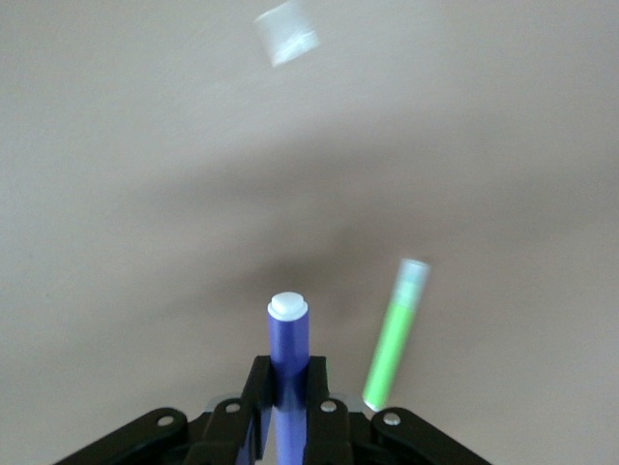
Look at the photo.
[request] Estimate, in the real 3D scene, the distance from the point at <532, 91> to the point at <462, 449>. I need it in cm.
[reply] Somewhere around 24.1 cm.
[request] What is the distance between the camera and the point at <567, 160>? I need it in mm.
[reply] Maybe 265 mm.
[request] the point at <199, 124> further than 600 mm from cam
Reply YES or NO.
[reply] NO
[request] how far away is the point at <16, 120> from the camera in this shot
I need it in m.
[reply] Roughly 0.239 m from the viewpoint.
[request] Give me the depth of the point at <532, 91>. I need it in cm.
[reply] Around 24.9 cm.
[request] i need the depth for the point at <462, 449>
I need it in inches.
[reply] Somewhere near 3.8 in.
